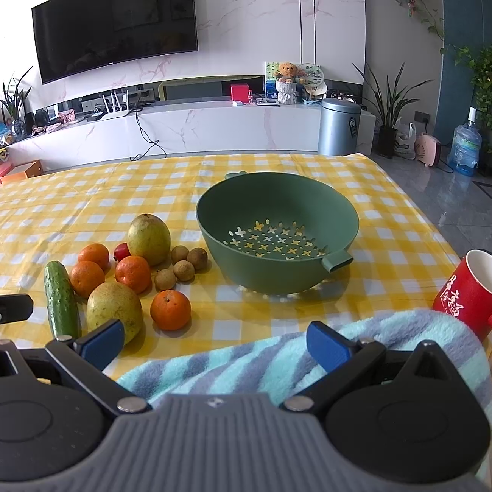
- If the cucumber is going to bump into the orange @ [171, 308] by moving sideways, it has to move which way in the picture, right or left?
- right
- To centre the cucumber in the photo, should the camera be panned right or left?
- left
